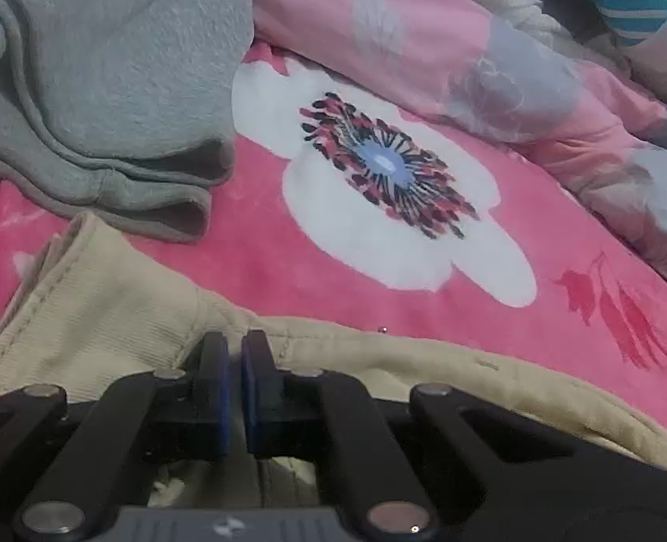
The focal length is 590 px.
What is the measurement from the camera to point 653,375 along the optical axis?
1.195 feet

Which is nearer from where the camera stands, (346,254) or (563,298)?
(346,254)

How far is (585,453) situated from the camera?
0.078m

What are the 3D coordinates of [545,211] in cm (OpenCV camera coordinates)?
(18.4, -4.7, 48.2)

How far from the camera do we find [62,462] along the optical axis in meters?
0.070

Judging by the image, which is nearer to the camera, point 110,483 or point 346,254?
point 110,483

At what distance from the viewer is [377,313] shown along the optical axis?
0.240 m

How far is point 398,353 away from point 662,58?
2.088 ft

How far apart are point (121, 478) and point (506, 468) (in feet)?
0.168

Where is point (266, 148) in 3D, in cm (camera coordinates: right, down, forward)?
(-3.4, -6.3, 29.8)

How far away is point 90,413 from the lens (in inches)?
3.31

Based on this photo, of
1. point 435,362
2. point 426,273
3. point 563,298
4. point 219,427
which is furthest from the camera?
point 563,298

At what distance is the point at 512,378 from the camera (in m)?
0.195

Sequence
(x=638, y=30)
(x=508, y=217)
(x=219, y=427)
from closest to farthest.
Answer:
(x=219, y=427)
(x=508, y=217)
(x=638, y=30)

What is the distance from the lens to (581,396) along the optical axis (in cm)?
20.9

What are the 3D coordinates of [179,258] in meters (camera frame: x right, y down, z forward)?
(-0.053, -0.004, 0.198)

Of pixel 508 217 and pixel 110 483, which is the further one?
pixel 508 217

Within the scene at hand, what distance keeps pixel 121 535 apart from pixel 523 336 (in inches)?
10.69

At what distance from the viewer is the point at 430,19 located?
442mm

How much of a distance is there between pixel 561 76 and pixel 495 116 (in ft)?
0.369

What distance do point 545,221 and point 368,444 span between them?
0.418m

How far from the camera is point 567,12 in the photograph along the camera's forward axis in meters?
0.698

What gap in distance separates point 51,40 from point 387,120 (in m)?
0.283
